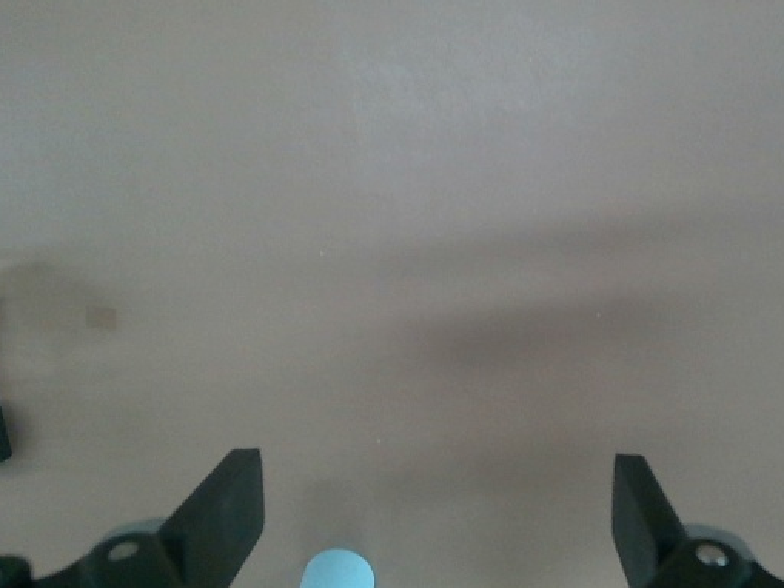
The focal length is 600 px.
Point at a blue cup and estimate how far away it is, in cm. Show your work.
Location: (336, 585)
Edges: (301, 581), (375, 581)
Span in pixels = 375 - 301 = 74 px
Actual span ≈ 7.5 cm
Distance = focal length * actual span / span in pixels = 600 * 7.5 / 74 = 60.8 cm
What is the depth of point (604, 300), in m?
0.577
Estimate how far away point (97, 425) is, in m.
0.609
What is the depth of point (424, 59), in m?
0.543
